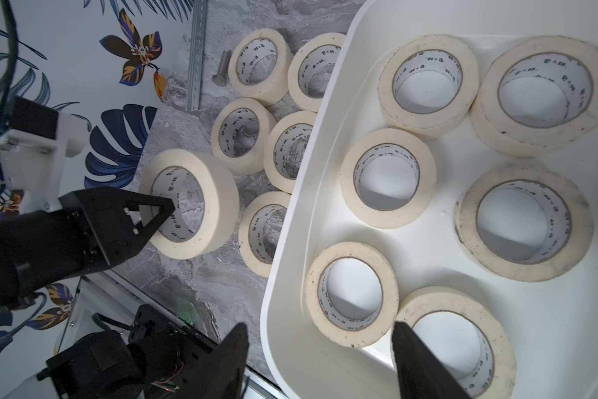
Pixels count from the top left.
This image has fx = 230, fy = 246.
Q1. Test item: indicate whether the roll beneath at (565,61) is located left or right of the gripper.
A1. right

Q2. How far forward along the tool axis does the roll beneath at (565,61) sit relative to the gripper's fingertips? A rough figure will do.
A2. 23 cm

